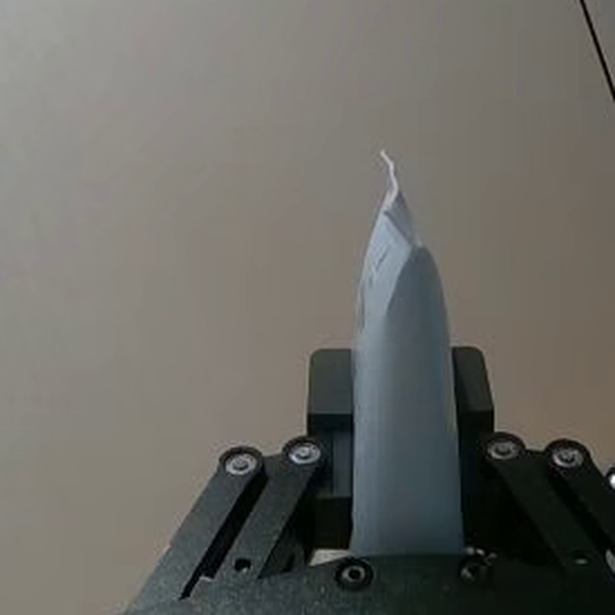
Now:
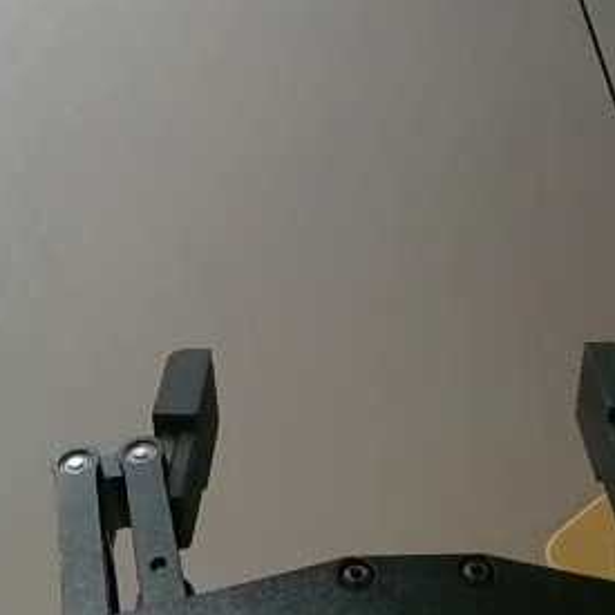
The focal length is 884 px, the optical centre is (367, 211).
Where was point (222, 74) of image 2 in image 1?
[222, 73]
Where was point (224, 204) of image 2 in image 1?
[224, 202]
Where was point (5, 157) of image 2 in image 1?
[5, 155]
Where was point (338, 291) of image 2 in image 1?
[338, 290]
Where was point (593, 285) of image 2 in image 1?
[594, 283]
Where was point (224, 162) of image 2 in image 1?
[224, 160]
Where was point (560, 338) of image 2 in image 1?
[560, 337]
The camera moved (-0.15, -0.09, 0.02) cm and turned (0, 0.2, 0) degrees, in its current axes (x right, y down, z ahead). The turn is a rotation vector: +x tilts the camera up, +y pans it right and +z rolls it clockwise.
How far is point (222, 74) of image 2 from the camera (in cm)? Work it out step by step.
In image 1: (222, 73)
Lens distortion: small
Corrected for the turn = (222, 73) rotated by (0, -0.2, 0) degrees = (219, 73)
Shift in x = 219 − 222 = -3 px, too small to triangulate
Depth by eye ≈ 43.6 cm
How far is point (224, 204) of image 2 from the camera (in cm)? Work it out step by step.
In image 1: (224, 202)
Lens distortion: small
Corrected for the turn = (224, 202) rotated by (0, -0.2, 0) degrees = (221, 202)
Shift in x = 221 − 224 = -3 px, too small to triangulate
Depth by eye ≈ 43.0 cm
